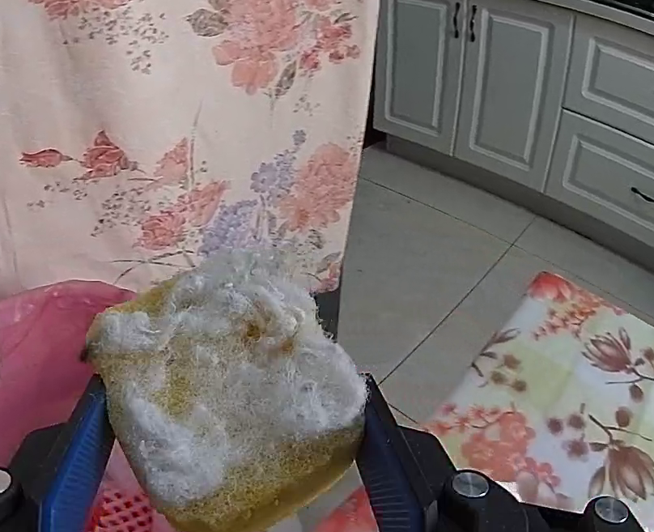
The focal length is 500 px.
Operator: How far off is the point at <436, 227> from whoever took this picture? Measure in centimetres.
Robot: 165 centimetres.
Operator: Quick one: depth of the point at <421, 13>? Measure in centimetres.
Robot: 163 centimetres.
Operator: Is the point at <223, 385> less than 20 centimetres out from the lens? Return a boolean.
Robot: True
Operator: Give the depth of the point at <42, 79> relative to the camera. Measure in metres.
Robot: 0.32 metres.
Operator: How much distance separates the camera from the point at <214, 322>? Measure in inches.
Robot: 4 inches.
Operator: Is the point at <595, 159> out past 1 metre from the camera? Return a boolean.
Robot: True
